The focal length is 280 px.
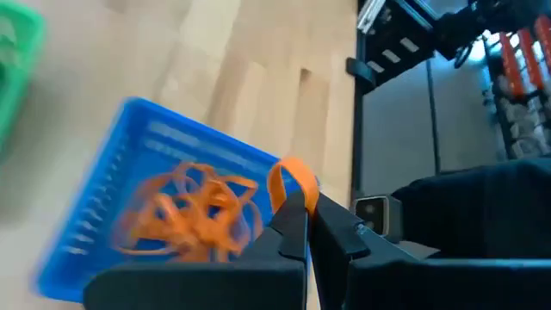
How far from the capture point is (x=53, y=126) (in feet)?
0.627

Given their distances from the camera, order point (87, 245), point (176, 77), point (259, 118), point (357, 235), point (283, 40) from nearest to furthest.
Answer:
point (357, 235) → point (87, 245) → point (176, 77) → point (259, 118) → point (283, 40)

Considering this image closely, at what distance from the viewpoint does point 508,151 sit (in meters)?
2.615

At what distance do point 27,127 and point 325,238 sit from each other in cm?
21.4

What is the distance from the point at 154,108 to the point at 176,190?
72mm

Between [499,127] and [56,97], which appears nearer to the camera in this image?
[56,97]

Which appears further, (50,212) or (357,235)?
(50,212)

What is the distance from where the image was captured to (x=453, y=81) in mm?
2682

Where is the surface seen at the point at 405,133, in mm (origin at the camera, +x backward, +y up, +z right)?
(-1952, 168, 893)

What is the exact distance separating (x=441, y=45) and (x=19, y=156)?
680 millimetres

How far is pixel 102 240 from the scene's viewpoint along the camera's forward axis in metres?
0.185

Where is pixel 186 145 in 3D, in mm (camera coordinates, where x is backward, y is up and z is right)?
(-204, 9, -67)

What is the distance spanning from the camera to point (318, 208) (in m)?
0.087

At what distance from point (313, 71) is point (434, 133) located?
7.159 ft

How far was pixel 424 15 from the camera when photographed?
559 millimetres

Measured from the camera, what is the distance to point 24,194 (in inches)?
6.82

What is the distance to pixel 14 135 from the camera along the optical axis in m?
0.178

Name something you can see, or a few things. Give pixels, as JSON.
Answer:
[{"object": "orange rubber band", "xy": [293, 180]}]
